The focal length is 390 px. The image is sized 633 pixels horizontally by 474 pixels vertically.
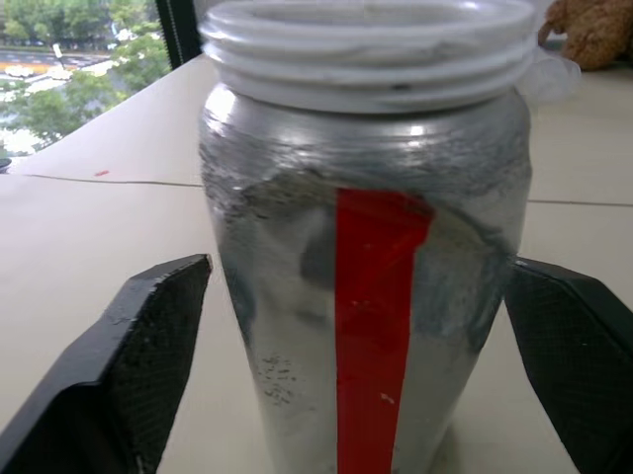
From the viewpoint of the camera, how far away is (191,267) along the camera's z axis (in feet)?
0.240

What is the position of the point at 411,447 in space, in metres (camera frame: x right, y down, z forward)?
(0.021, 0.046, 0.084)

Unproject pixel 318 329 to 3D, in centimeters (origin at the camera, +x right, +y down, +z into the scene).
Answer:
(0.1, 1.6, 6.6)

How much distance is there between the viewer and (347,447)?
0.081 meters

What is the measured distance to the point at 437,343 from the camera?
7.1 centimetres

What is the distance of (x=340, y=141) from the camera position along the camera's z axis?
56 millimetres

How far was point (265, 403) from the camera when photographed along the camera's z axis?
0.076 m

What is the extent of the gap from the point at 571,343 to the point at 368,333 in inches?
1.53

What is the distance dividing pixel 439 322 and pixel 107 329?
2.19 inches

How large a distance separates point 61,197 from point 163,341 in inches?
9.61

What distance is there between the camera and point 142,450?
6.3cm

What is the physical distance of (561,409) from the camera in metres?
0.071

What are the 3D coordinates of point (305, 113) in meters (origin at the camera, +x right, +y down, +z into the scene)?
(-0.001, -0.019, 0.058)

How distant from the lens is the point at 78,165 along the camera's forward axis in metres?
0.300

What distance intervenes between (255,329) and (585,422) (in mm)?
62

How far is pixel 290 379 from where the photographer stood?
0.237 feet

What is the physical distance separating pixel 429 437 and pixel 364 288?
4.5cm

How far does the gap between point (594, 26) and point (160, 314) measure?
1.708ft
